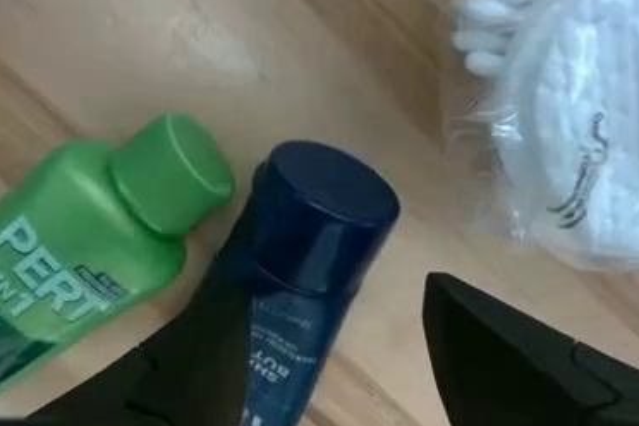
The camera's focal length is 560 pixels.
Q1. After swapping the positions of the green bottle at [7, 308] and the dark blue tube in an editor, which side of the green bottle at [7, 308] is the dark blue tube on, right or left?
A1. left

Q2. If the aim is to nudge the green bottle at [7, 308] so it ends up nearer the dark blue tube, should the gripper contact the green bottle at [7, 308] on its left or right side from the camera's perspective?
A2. left

